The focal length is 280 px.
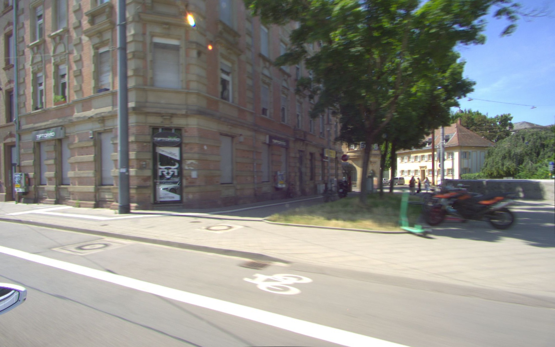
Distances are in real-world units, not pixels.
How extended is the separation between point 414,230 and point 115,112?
472 inches

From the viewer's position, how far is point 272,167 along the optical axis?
18483mm

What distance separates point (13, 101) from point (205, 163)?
1455 cm

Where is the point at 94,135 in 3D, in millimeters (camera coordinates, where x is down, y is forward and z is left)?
(-1888, 12978, 8411)

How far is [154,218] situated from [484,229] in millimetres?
10046

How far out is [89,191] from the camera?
1314cm

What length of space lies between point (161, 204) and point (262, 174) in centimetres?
676

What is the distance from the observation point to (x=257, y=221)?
9390mm

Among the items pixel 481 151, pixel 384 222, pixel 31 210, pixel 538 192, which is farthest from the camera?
pixel 481 151

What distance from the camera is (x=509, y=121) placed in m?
79.2

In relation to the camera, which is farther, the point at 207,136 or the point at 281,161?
the point at 281,161

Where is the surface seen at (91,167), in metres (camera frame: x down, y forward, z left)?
(-0.50, 13.10, 8.59)

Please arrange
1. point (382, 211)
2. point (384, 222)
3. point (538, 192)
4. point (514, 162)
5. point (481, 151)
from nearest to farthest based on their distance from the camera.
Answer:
point (384, 222) < point (382, 211) < point (538, 192) < point (514, 162) < point (481, 151)

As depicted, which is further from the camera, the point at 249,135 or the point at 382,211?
the point at 249,135

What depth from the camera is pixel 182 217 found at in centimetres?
975

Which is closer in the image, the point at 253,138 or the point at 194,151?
the point at 194,151

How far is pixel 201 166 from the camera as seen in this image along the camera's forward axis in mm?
12575

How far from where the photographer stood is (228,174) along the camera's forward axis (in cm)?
1456

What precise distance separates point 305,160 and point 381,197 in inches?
298

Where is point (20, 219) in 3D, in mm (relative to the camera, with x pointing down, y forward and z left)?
(1392, 10195, 9234)

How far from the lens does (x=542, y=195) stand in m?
18.3

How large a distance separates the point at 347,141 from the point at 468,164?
52978 millimetres

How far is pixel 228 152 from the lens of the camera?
1460 centimetres
